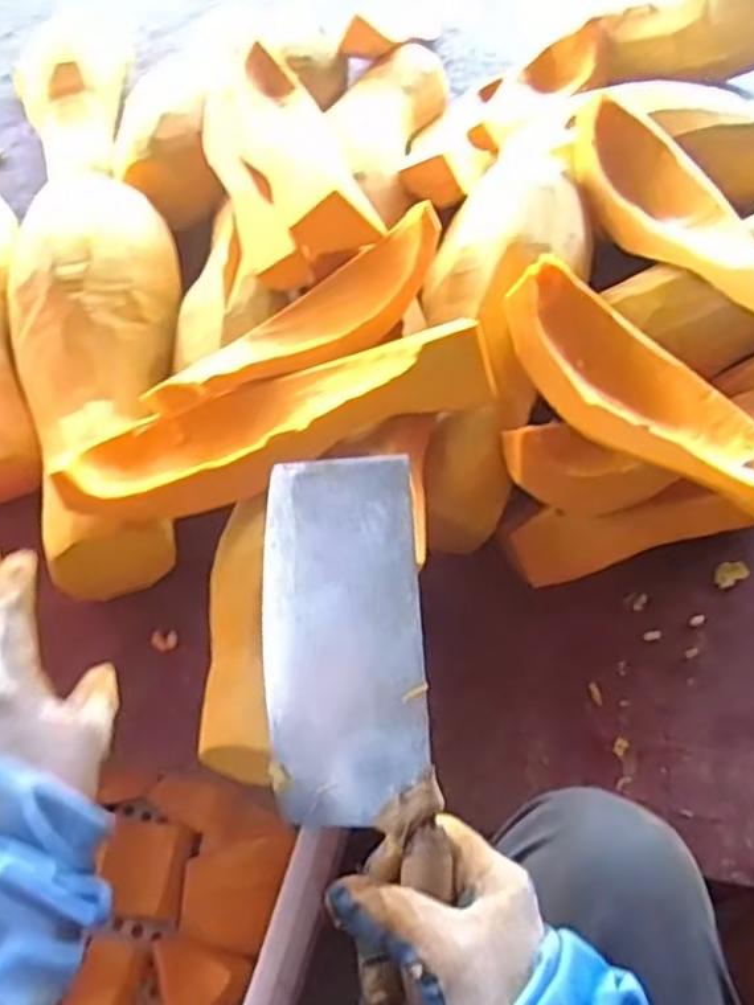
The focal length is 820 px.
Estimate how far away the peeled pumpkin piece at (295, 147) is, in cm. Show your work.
Opposite edges: (230, 57), (342, 260)
Actual span ≈ 20.6 cm
Span in the image = sqrt((342 - 230)^2 + (260 - 57)^2) = 232 px
Depth = focal length * actual span / span in the image = 820 * 20.6 / 232 = 72.8 cm
